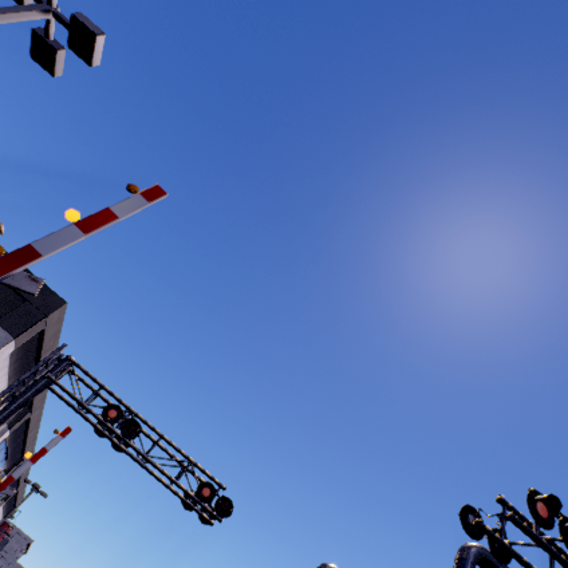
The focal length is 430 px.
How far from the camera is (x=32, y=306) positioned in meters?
16.4

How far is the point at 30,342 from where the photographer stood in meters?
17.5

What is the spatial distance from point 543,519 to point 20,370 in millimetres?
20068

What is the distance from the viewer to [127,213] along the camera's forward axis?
20.7 ft

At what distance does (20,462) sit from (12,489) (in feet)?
73.8

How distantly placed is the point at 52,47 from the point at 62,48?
176mm

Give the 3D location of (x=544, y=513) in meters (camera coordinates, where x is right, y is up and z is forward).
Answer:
(4.84, -4.33, 7.88)

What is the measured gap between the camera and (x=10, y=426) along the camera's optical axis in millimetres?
22924

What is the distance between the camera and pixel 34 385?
13.8 metres

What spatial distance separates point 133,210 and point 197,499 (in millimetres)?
11416

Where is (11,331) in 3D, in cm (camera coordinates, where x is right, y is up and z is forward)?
(-1019, -185, 1551)

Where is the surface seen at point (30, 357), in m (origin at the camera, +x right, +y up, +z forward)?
(-11.44, -3.37, 18.64)

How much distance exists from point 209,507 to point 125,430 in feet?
14.7

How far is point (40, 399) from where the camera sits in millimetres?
23791

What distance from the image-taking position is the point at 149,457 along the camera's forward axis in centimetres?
1406

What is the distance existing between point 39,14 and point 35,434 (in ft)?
94.2

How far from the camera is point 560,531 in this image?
7866mm

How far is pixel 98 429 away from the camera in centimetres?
1449
